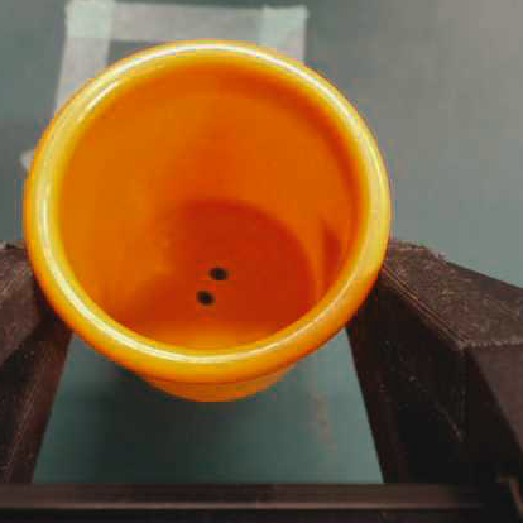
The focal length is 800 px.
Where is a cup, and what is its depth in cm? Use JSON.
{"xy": [209, 193], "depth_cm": 16.3}
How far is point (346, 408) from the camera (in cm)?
18.6
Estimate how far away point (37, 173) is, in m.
0.128
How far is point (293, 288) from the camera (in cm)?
16.2
